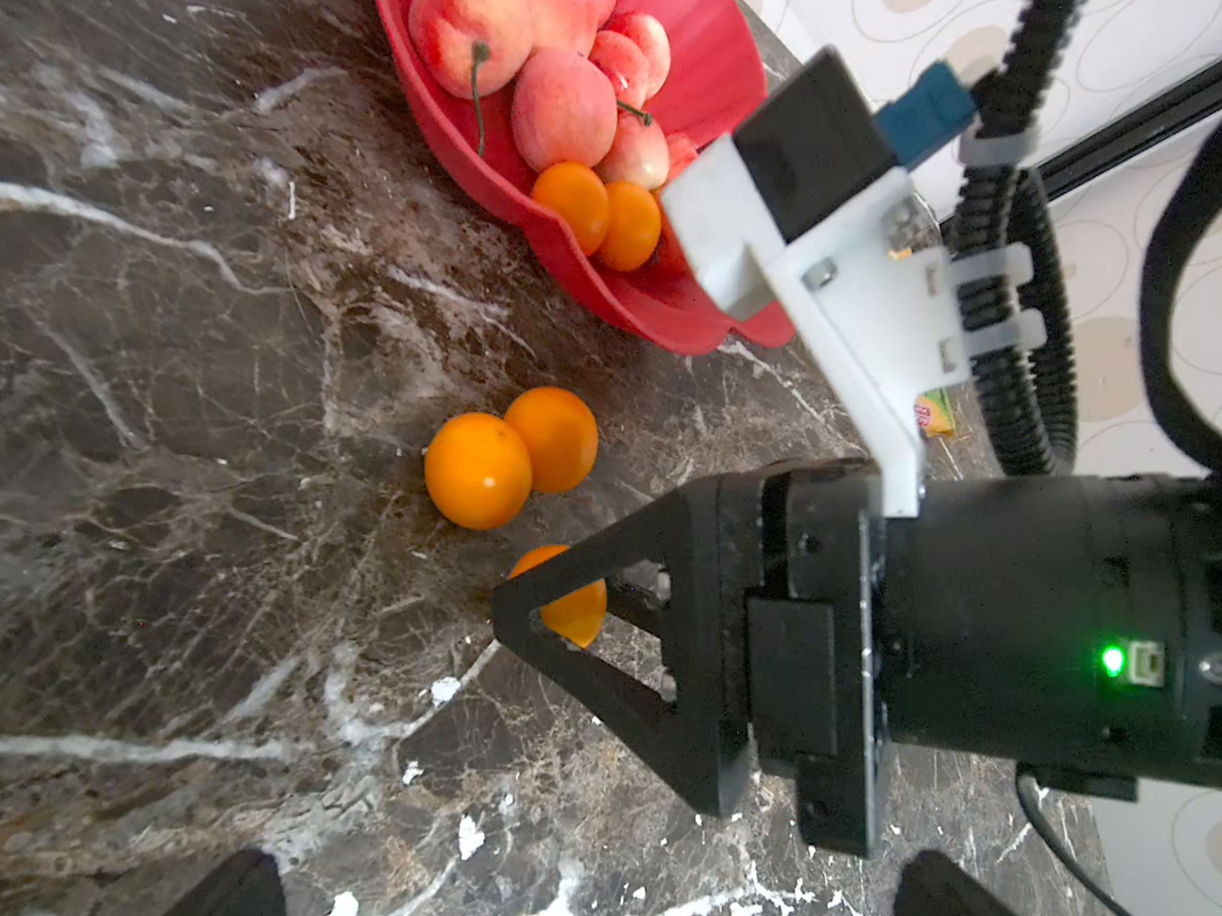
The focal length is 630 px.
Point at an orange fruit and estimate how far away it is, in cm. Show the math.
Location: (554, 420)
Opposite edges: (536, 388), (577, 484)
Apparent size = √((577 - 536)² + (484 - 388)²) = 104 px
True size ≈ 3.3 cm
Distance = focal length · true size / apparent size = 630 · 3.3 / 104 = 20.0 cm
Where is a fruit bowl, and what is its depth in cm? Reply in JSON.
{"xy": [717, 74], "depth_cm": 33.4}
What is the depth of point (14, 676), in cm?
12.7
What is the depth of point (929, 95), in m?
0.118
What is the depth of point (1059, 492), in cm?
12.5
